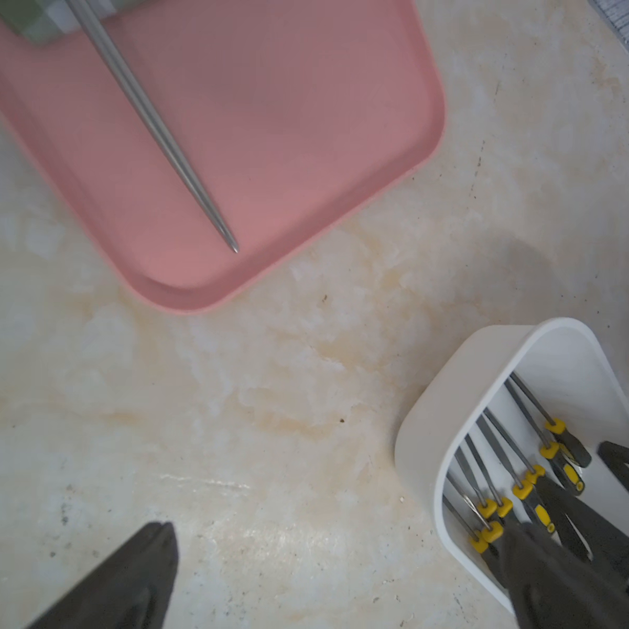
**Shift needed to aim at the green-checked cloth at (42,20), excluding any forward motion?
a) 121 millimetres right; 130 millimetres down
b) 121 millimetres left; 130 millimetres down
c) 121 millimetres left; 130 millimetres up
d) 121 millimetres right; 130 millimetres up**
c

**how far away is the green-checked cloth from the camera in this shot
a) 73 millimetres
b) 151 millimetres**
b

**Quick check: fingertips to the pink tray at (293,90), along the approach axis, how far?
a) 173 millimetres
b) 98 millimetres**
a

